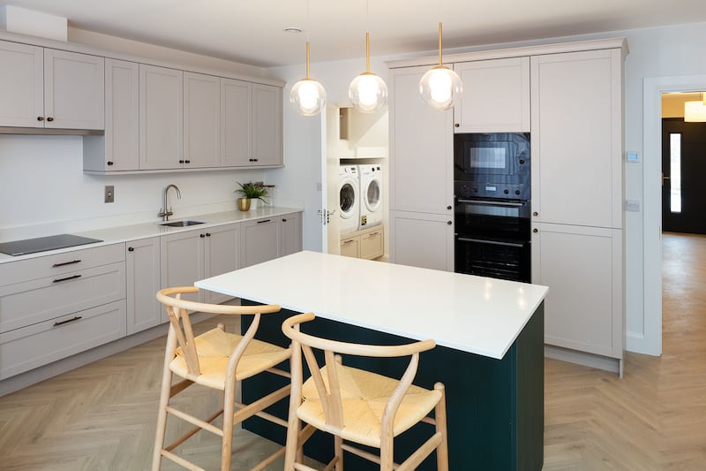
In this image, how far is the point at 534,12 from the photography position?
3393 mm

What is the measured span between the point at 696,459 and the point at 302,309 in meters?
2.12

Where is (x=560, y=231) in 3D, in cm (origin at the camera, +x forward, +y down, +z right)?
(369, -3, 151)

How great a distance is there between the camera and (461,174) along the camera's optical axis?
405cm

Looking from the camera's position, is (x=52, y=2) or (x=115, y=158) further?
(x=115, y=158)

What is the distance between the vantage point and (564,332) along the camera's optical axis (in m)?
3.72

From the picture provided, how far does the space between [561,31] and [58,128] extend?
3.73 m

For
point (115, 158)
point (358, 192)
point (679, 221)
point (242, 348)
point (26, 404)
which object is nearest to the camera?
point (242, 348)

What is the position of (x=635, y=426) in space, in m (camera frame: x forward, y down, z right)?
(2.84, 1.07, 1.58)

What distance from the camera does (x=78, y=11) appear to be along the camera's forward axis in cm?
340

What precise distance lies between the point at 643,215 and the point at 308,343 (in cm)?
324

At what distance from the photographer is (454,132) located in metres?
4.04

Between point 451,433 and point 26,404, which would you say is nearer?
point 451,433

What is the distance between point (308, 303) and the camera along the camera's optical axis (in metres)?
2.12

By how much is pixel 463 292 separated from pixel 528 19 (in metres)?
2.30

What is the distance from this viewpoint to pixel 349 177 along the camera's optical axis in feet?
20.4

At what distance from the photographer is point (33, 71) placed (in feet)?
11.0

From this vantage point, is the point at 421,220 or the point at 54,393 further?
the point at 421,220

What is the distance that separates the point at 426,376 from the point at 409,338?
23 centimetres

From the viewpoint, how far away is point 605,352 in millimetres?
3562

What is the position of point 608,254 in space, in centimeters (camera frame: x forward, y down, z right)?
(353, 13, 177)

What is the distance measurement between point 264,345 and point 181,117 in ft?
9.35

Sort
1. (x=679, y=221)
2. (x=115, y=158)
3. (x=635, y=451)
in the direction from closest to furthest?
(x=635, y=451) < (x=115, y=158) < (x=679, y=221)
